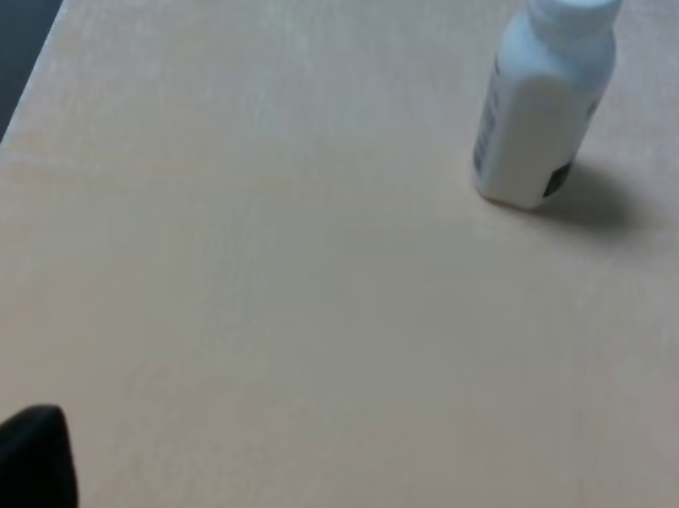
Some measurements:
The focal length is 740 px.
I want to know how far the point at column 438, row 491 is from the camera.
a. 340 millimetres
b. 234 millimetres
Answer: a
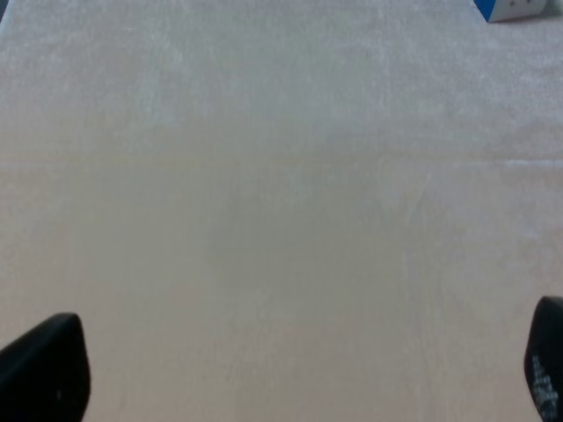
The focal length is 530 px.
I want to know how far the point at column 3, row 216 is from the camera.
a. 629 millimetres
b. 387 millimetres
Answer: b
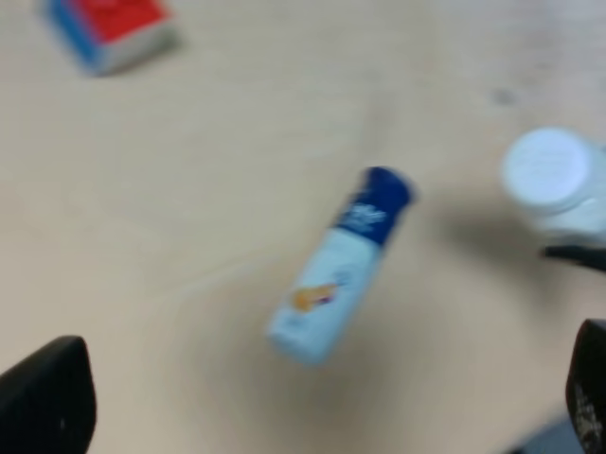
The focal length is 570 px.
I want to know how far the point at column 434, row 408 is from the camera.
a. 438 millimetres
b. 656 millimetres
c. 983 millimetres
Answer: a
